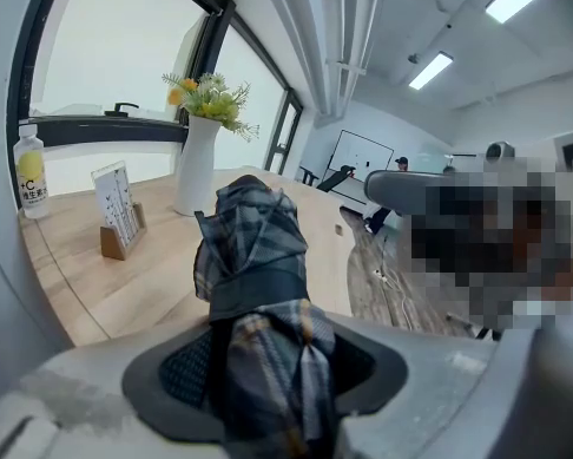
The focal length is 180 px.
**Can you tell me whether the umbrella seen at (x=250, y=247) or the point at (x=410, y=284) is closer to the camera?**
the umbrella seen at (x=250, y=247)

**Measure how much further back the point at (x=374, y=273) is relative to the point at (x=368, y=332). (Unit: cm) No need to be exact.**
182cm

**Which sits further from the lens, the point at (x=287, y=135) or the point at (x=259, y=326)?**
the point at (x=287, y=135)

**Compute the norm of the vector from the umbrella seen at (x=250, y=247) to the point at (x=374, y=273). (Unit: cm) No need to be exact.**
211cm

